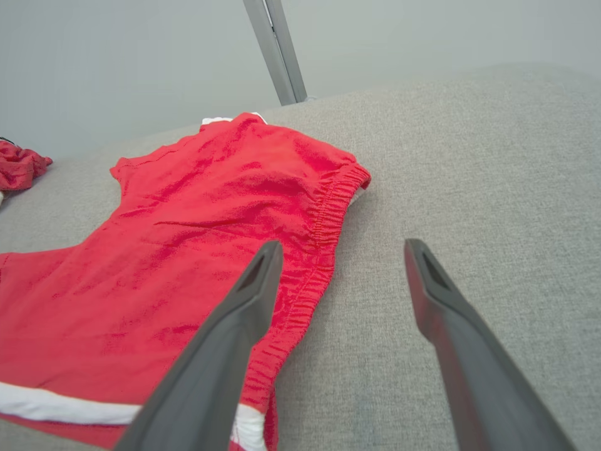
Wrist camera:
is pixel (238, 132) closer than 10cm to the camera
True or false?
False.

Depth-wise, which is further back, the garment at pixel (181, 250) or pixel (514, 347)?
The garment at pixel (181, 250).

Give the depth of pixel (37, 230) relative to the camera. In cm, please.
About 35.1cm.

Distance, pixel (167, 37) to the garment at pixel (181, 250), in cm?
About 63.2cm.

